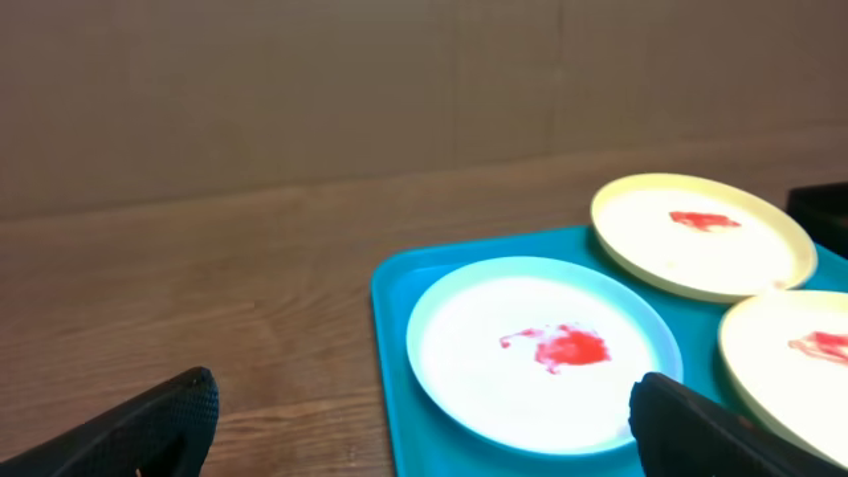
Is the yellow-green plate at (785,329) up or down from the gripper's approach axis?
down

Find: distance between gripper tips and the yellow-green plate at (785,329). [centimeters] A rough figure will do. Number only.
35

